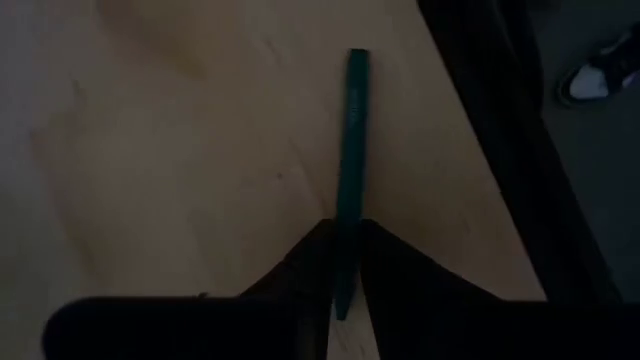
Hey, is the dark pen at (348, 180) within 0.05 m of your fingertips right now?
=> yes
